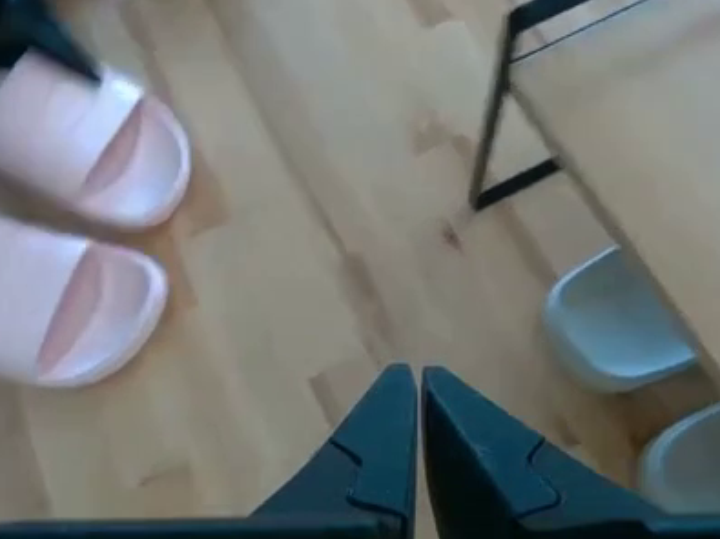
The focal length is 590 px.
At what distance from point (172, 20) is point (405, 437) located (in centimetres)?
50.4

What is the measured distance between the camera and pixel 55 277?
1.215 ft

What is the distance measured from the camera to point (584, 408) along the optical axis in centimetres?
36.1

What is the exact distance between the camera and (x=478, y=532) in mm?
69

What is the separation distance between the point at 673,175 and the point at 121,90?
34.9 cm

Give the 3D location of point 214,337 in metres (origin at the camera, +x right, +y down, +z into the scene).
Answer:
(-0.097, 0.046, 0.397)

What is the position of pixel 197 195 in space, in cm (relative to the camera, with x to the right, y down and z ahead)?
(-11.7, -5.3, 43.7)

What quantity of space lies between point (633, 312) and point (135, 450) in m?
0.321

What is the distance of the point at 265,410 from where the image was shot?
1.236 feet

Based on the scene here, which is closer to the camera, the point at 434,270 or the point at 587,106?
the point at 587,106

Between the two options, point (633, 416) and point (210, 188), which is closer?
point (633, 416)

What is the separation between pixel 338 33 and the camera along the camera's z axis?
1.565ft

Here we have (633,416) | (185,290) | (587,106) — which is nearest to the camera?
(587,106)

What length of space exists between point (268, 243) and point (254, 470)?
0.152 meters

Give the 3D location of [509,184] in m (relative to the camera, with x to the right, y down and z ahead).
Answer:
(0.104, -0.059, 0.412)

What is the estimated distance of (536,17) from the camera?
0.799 feet

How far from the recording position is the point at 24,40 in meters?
0.374

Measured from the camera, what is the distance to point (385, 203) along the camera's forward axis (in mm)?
420

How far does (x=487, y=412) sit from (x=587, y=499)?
0.081ft

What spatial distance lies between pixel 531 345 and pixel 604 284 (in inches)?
2.29

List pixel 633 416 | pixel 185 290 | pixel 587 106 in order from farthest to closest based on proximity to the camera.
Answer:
pixel 185 290 → pixel 633 416 → pixel 587 106

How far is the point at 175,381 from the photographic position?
389mm
